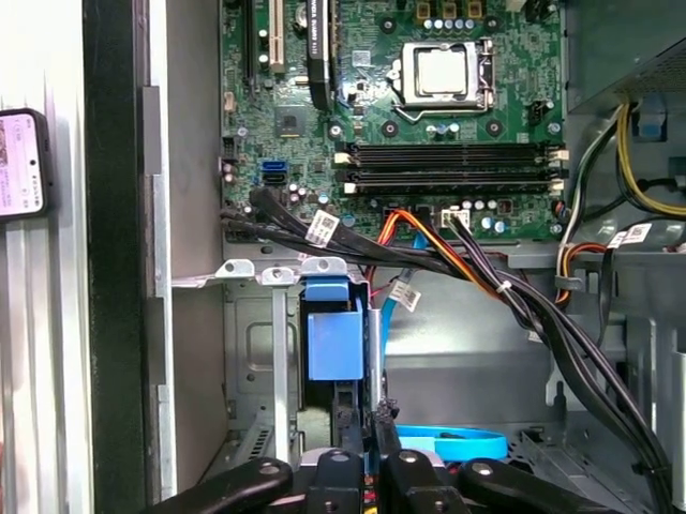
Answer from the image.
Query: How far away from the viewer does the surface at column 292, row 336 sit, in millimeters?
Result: 173
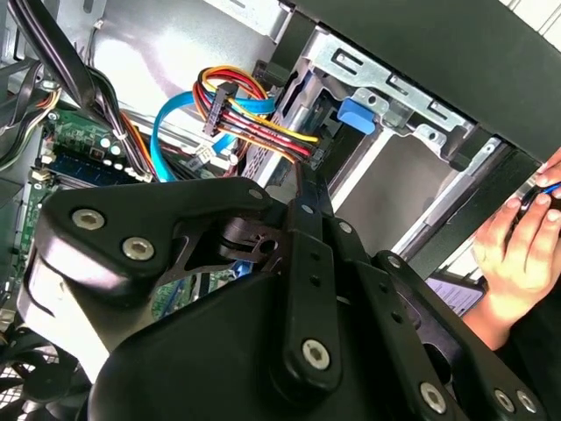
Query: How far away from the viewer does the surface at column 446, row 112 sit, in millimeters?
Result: 144
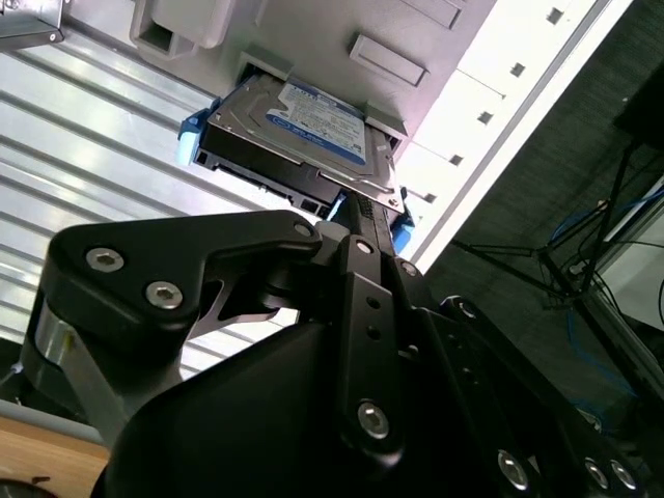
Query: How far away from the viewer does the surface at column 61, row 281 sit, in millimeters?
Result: 72
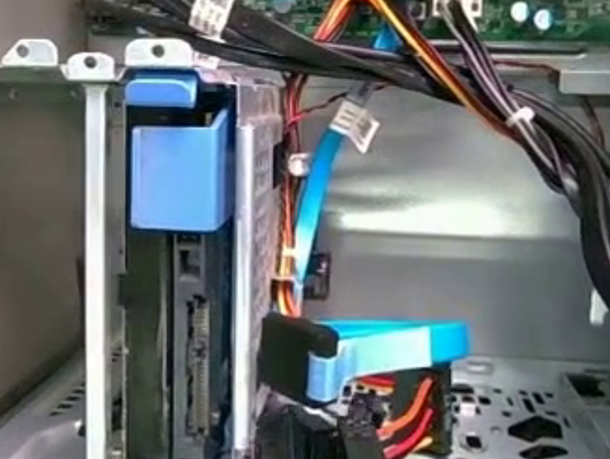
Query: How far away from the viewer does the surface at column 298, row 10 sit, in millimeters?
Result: 311
